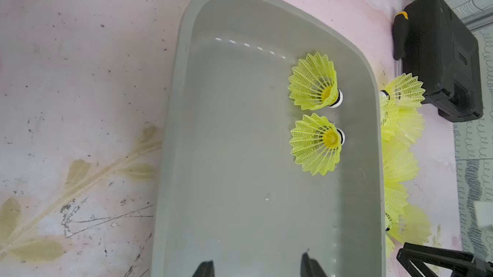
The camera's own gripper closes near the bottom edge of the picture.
Prompt: is it lined up with the shuttlecock at (315,93) within 1.2 inches or not
Answer yes or no.
Response: no

Prompt: What forward advance puts the fingertips level with the shuttlecock at (315,93)? Use a full sentence.
Response: Projected onto the approach axis, the distance from the fingertips to the shuttlecock at (315,93) comes to 9.0 inches.

